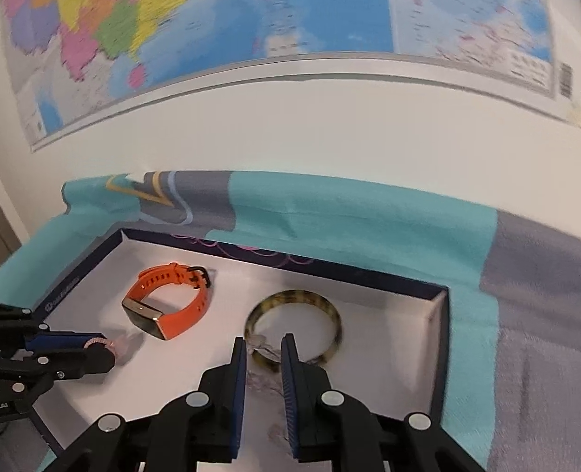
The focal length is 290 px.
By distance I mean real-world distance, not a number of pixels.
Query: Could you work out the distance between point (207,223) and point (234,176)?
Result: approximately 2.8 in
Query: Estimate the distance from the camera to point (72,419).
Result: approximately 4.7 in
Query: Guess how far point (448,72) is from the lens.
Result: approximately 6.5 in
Query: Estimate the camera's range to point (234,176).
Result: approximately 11.2 in
Query: Estimate depth: point (207,223).
Result: approximately 12.8 in
Query: 4 in — is point (205,333) closer than that to the camera?
Result: no
